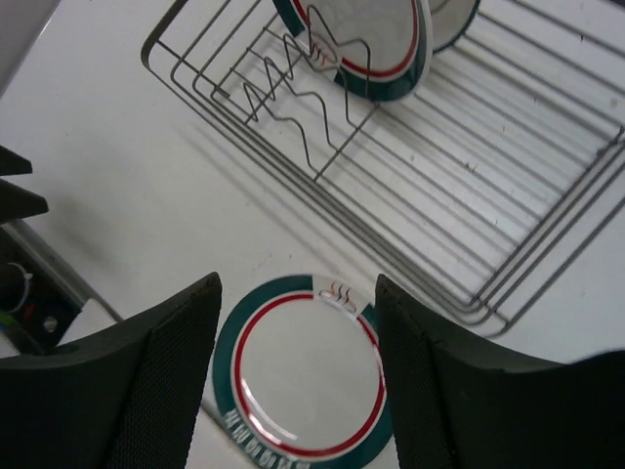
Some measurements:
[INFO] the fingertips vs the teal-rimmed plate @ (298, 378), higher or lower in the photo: higher
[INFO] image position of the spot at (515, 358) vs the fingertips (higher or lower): lower
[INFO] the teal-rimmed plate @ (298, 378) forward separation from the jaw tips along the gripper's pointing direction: 5.6 cm
